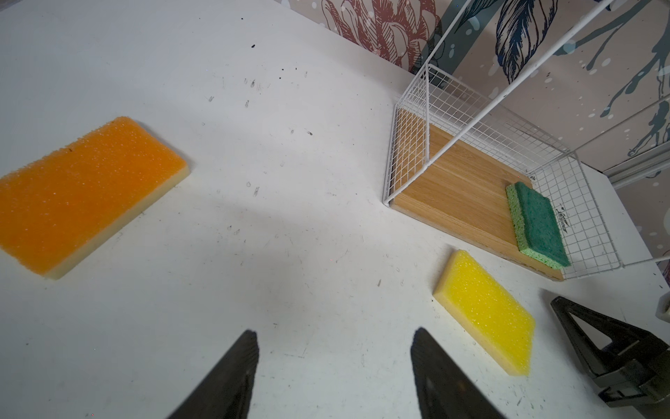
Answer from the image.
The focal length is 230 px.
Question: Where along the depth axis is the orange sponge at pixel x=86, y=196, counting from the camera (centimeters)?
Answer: 17.5cm

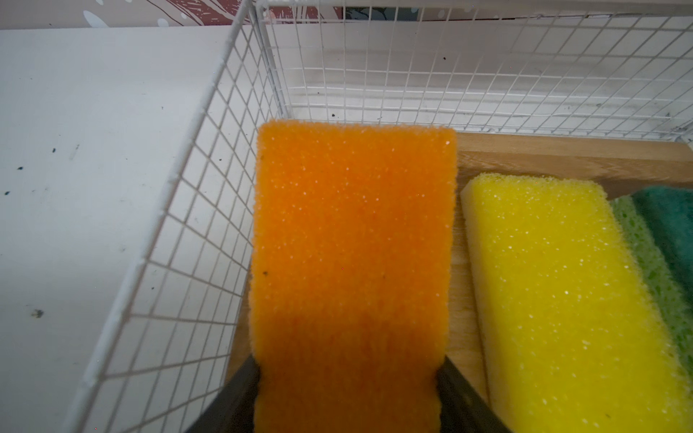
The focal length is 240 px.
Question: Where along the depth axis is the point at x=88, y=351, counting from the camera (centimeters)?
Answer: 13.0cm

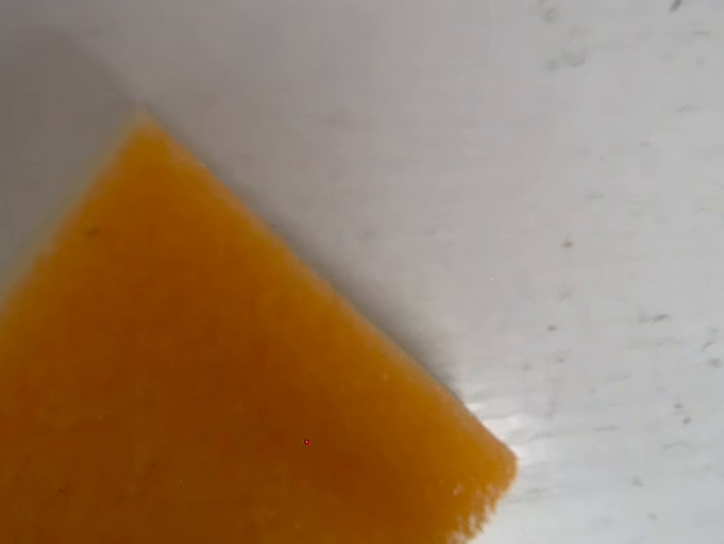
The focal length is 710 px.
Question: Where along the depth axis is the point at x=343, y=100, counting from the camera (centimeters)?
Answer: 10.4cm

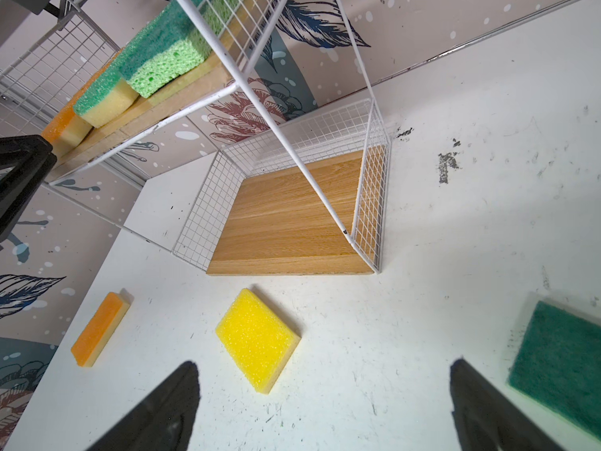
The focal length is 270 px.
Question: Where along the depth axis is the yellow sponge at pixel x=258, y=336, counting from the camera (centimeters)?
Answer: 34.3cm

